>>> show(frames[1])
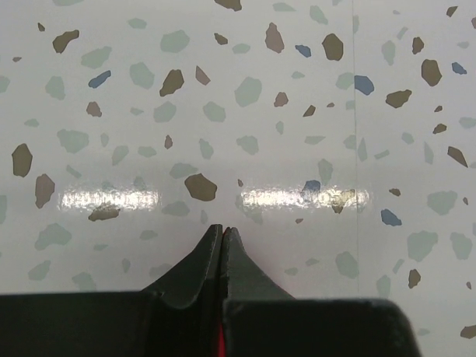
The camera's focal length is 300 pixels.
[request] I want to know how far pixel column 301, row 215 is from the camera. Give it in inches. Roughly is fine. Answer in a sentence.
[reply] I'd say 8 inches.
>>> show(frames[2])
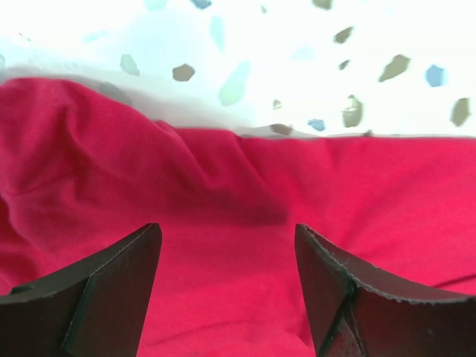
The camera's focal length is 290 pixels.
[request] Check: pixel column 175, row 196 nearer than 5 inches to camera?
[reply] no
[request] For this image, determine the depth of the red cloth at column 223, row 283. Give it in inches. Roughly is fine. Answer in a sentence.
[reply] The depth is 7 inches.
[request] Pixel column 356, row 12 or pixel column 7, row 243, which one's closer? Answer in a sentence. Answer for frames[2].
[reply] Pixel column 356, row 12 sits closer.
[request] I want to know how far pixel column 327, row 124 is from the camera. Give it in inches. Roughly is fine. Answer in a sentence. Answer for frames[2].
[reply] I'd say 6 inches.
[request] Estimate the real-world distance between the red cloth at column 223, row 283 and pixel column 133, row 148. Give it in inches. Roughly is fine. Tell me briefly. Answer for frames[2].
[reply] Around 4 inches, point to point.
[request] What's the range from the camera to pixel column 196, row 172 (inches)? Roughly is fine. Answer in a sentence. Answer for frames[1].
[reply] It's roughly 8 inches from the lens.
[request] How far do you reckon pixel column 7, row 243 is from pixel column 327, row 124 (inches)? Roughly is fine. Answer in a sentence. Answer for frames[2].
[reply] The distance is about 7 inches.
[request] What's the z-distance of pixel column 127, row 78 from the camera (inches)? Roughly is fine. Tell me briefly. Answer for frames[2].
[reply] About 5 inches from the camera.
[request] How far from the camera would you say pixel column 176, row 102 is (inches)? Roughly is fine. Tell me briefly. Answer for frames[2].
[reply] Somewhere near 6 inches.
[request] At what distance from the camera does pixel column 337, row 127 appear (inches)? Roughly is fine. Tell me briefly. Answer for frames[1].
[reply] Close to 8 inches.
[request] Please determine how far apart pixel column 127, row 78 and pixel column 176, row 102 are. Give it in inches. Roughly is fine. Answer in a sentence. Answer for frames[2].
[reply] They're about 1 inch apart.
